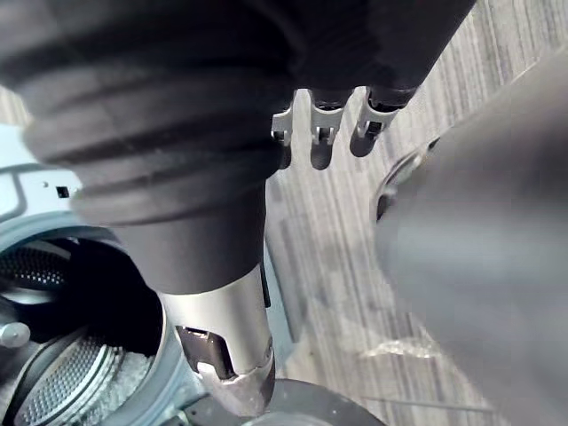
(1) Which sits closer to the camera, pixel <265, 116> or pixel <394, 319>, in this frame?
Solution: pixel <265, 116>
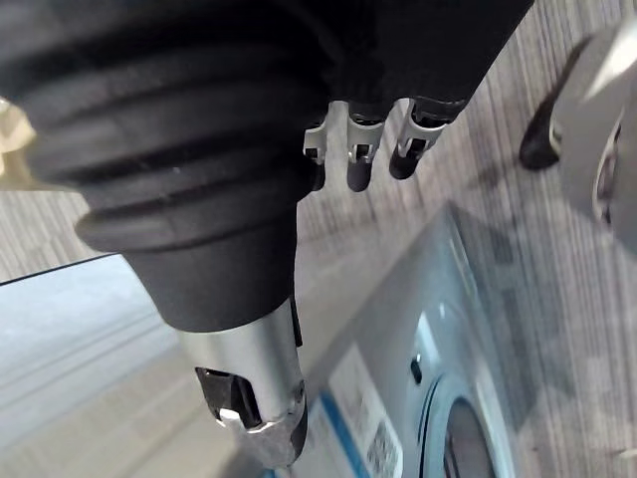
(2) Which sits closer to the camera, pixel <288, 440> or pixel <375, 184>, in this frame?
Solution: pixel <288, 440>
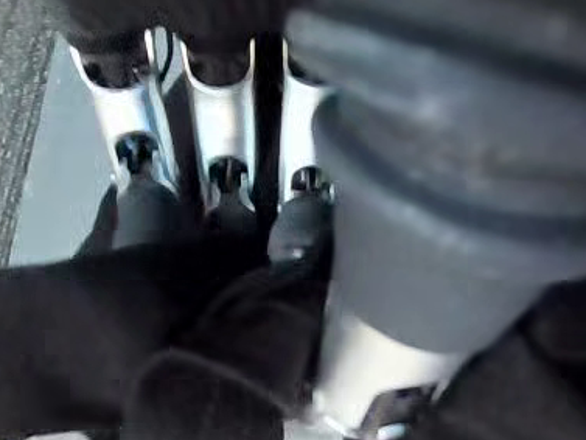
(3) Which sits closer to the camera, pixel <507, 22> or pixel <361, 405>, in this frame?
Solution: pixel <507, 22>
